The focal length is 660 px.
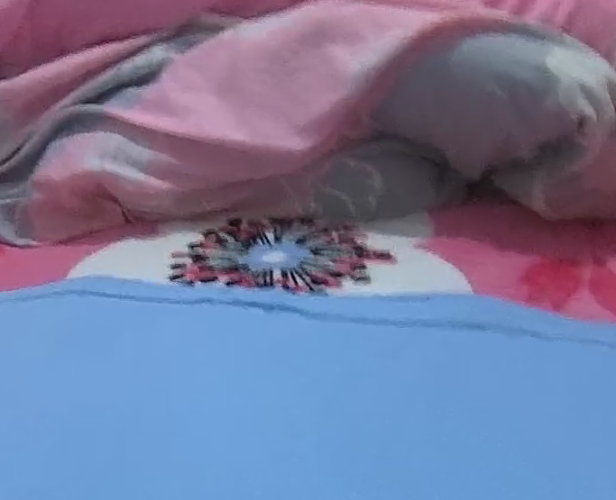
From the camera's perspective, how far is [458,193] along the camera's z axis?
511mm

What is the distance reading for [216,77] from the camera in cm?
46.8

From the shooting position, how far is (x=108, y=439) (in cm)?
23.6

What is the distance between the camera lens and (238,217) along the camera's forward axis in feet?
1.605

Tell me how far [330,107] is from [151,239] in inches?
6.16

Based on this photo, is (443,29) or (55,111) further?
(55,111)

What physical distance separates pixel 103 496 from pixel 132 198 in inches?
11.83

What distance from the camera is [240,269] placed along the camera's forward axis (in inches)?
16.35

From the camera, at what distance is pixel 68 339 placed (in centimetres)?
31.7

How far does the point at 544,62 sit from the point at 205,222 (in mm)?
261

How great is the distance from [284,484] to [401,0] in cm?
36.2

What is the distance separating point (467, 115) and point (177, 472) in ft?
1.019

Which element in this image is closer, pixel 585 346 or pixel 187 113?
pixel 585 346

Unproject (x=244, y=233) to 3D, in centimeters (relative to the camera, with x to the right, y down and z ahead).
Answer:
(-4.3, -1.2, 46.9)

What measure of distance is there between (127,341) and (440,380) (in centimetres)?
14.6

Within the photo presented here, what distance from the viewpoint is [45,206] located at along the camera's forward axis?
0.479m

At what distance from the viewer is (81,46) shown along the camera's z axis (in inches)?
19.84

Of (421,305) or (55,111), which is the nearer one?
(421,305)

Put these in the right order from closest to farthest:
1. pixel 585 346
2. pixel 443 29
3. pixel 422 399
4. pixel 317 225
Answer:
pixel 422 399
pixel 585 346
pixel 443 29
pixel 317 225

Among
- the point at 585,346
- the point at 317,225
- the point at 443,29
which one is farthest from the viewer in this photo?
the point at 317,225

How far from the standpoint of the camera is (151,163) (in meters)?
0.461

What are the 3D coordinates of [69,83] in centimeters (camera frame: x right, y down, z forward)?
(-17.8, -13.6, 49.1)

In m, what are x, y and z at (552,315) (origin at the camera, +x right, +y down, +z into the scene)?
(0.125, 0.029, 0.329)
